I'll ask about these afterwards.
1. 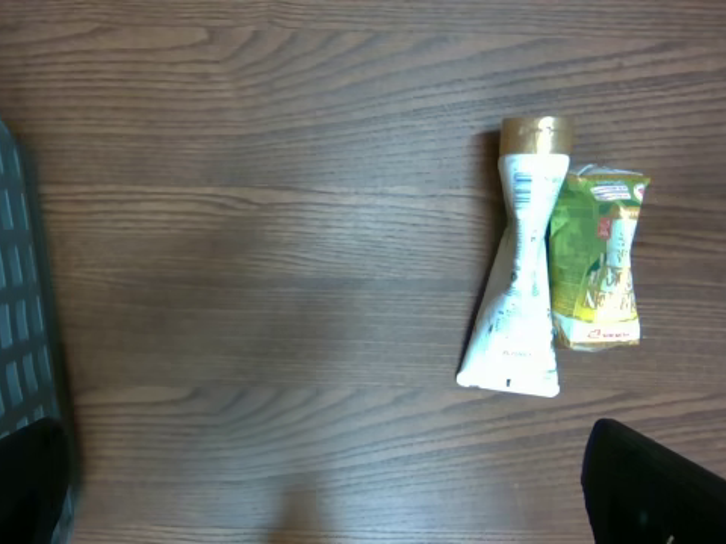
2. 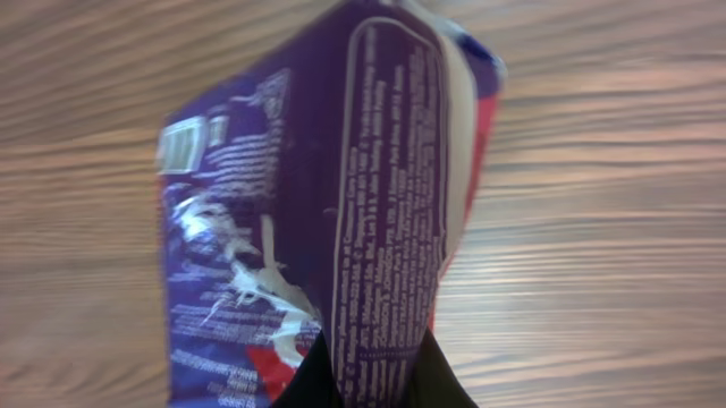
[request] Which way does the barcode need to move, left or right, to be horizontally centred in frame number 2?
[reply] right
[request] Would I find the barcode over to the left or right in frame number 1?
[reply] right
